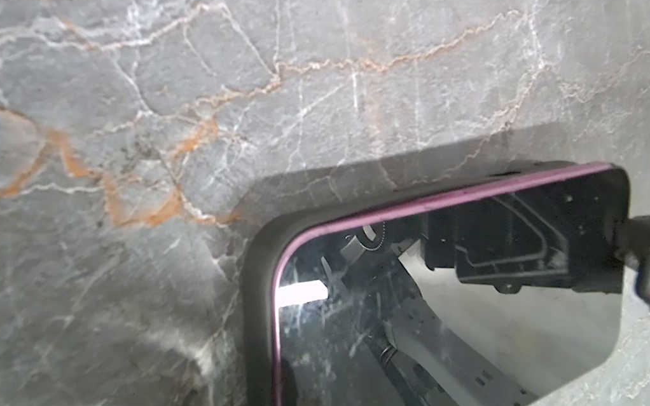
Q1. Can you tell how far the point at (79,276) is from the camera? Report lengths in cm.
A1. About 7.9 centimeters

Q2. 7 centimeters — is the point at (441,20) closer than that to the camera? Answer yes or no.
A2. No

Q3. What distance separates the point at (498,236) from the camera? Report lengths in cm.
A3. About 14.0 centimeters

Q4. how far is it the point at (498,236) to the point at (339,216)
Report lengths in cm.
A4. About 5.8 centimeters

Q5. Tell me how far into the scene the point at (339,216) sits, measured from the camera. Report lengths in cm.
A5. About 10.6 centimeters

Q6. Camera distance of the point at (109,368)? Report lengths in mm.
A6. About 85 millimeters

